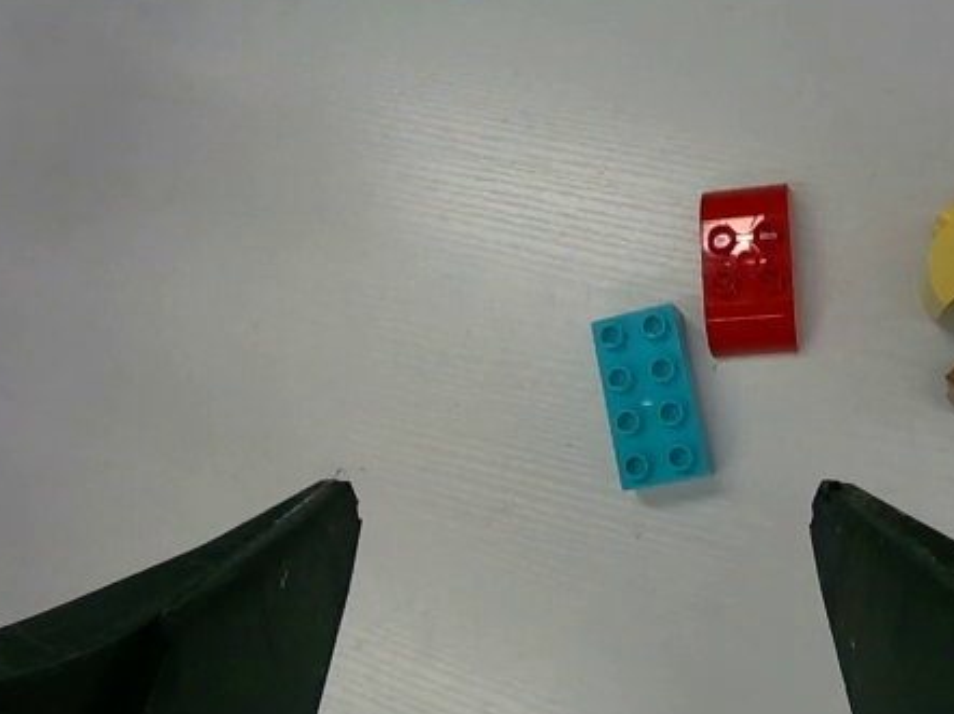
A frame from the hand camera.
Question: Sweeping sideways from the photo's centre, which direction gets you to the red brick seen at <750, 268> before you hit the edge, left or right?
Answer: right

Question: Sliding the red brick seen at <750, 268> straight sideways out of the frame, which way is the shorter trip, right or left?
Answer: right

